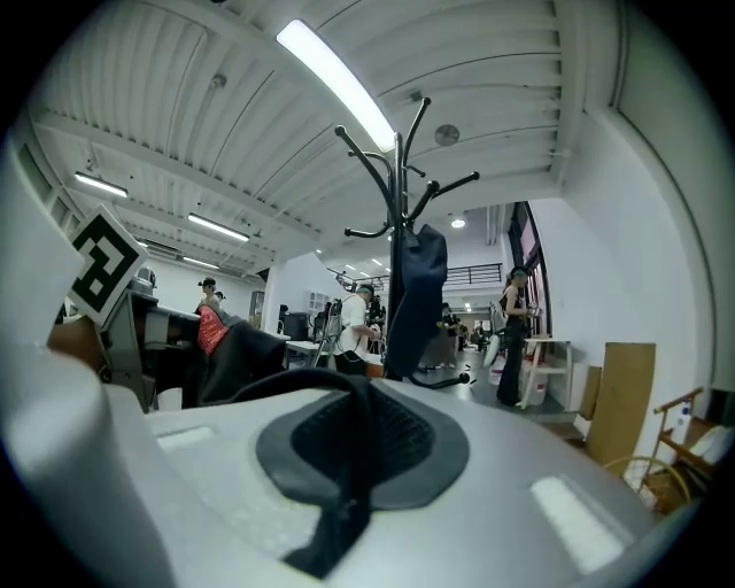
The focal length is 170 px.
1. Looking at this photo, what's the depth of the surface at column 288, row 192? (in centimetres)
219.3 centimetres.
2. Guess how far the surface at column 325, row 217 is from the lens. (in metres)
2.851 metres.
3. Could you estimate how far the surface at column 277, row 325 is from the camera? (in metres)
3.861 metres.
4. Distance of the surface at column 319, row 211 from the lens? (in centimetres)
268.5 centimetres.
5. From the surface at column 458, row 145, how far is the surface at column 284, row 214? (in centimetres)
273.8 centimetres.
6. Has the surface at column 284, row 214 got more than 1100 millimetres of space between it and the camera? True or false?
True.
